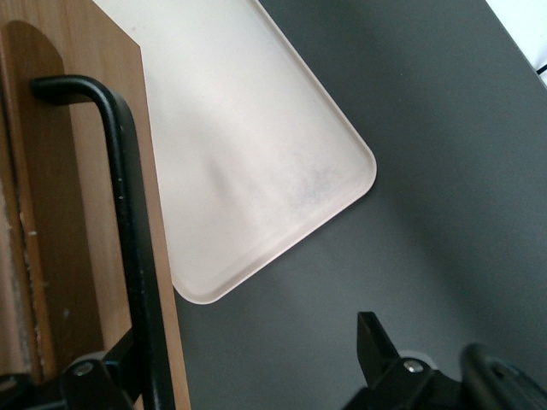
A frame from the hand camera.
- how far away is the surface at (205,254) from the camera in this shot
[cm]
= 38.0
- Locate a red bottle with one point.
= No red bottle in view
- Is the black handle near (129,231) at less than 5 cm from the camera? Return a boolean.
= False
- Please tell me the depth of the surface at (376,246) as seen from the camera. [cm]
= 36.4
